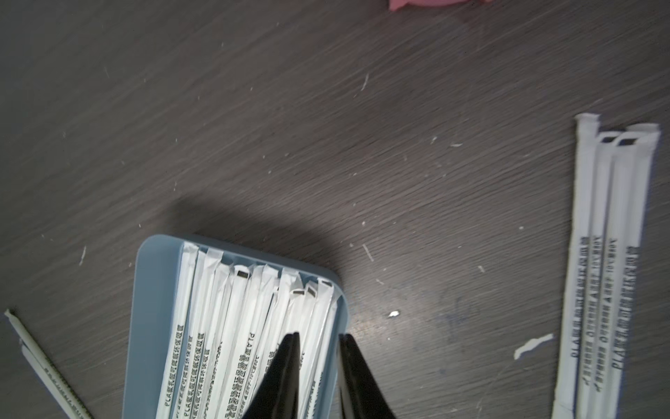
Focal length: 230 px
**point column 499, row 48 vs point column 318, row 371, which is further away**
point column 318, row 371

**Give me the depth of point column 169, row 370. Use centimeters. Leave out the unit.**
23.7

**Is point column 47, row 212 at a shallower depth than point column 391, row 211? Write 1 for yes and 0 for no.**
0

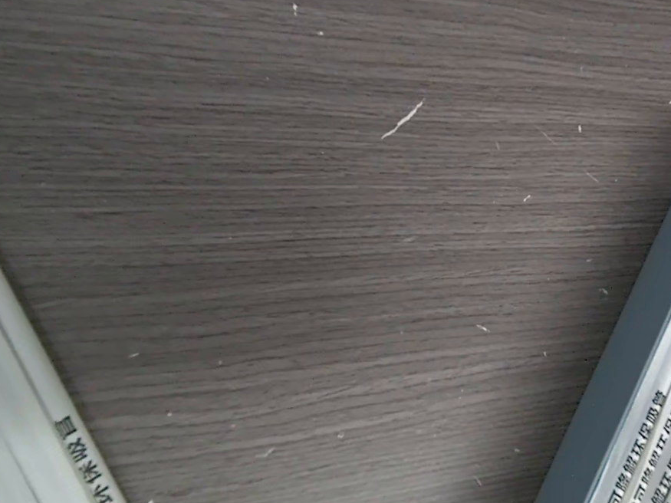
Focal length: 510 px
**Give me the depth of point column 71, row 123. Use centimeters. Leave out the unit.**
19.4

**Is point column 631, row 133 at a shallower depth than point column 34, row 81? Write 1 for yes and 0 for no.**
0

